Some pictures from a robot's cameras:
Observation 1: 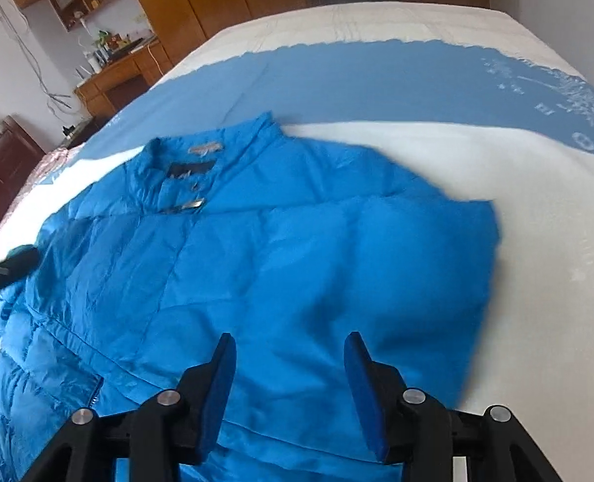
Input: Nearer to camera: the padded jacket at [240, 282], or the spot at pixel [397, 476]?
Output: spot at pixel [397, 476]
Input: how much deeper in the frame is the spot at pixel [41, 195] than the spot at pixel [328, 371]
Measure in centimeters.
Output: 32.3
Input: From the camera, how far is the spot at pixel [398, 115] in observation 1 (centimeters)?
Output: 26.7
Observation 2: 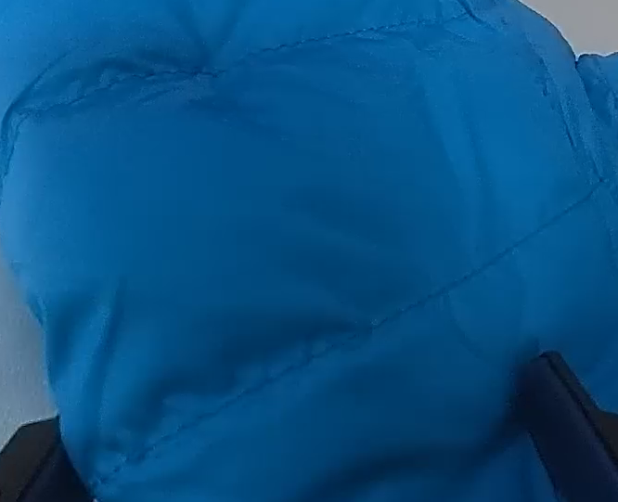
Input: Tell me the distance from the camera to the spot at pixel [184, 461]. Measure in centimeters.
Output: 8.1
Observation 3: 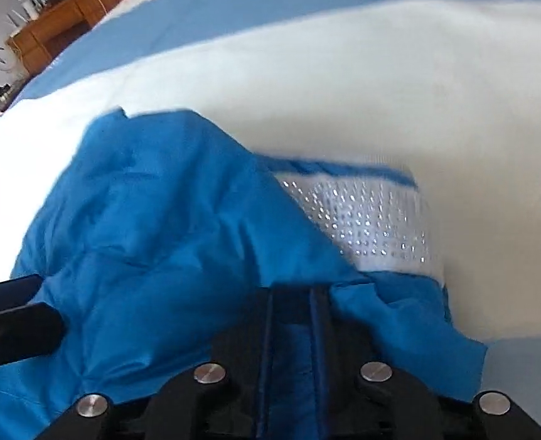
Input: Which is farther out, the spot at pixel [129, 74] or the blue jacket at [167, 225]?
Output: spot at pixel [129, 74]
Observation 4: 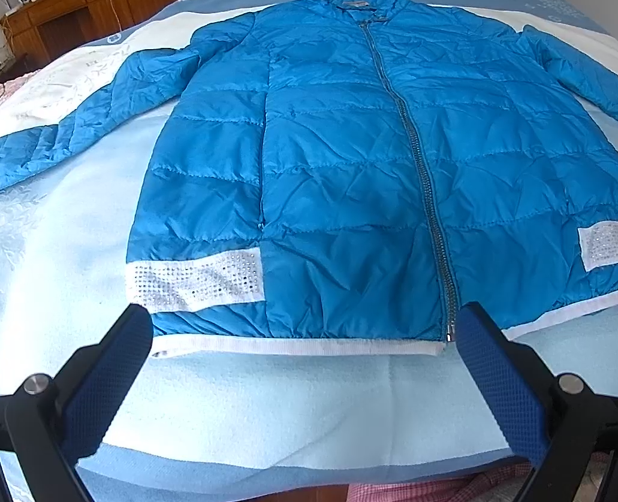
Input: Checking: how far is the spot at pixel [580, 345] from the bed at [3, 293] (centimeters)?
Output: 48.8
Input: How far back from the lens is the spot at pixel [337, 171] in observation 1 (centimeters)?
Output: 21.2
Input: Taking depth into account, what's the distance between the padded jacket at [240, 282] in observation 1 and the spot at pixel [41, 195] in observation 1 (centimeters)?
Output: 57.6
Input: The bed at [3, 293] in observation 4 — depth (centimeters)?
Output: 26.2
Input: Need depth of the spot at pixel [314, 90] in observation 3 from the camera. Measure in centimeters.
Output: 28.6
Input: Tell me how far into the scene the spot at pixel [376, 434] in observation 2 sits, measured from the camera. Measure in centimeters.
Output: 9.1
